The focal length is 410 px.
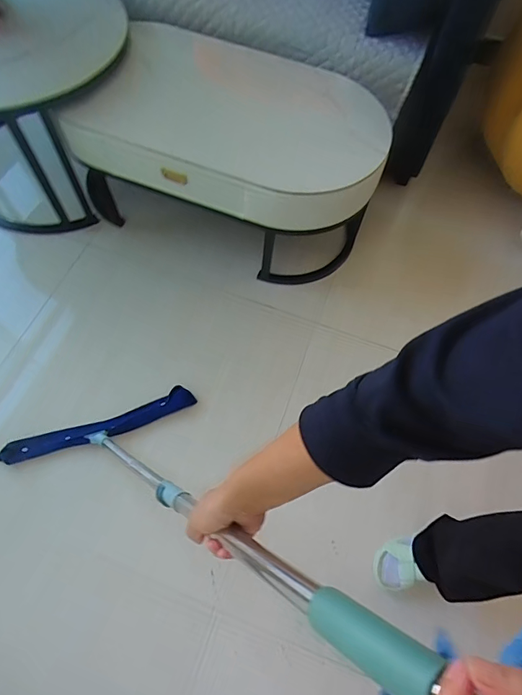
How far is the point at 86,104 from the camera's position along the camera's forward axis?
1.128m

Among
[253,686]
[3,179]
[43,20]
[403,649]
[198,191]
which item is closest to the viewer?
[403,649]

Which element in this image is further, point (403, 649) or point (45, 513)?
point (45, 513)

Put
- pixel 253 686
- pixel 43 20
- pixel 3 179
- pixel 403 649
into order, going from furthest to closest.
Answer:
pixel 3 179 > pixel 43 20 > pixel 253 686 > pixel 403 649

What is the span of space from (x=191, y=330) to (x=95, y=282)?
0.352m

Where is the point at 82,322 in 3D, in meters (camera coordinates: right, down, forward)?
(-0.600, -0.084, 1.374)

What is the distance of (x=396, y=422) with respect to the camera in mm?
286

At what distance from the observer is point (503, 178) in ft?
5.297

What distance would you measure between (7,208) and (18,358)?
0.925 meters

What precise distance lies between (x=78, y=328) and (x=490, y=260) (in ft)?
4.925

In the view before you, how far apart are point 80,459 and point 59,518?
0.140m

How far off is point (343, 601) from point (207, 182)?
101.4 centimetres

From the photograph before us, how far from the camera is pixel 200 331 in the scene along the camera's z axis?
1.437 m

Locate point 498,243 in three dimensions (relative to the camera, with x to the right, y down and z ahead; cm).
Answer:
(90.3, -39.6, 156.1)

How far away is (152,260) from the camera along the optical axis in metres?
1.359

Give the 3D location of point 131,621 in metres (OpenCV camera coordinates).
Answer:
(-0.294, 0.624, 0.932)

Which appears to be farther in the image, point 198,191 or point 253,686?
point 198,191

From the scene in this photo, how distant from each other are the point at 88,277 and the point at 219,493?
1134 mm

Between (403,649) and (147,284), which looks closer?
(403,649)

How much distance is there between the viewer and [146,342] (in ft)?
4.693

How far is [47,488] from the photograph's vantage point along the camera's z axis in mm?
1009

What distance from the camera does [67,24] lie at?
1.255 metres

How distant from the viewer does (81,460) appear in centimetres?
104.6
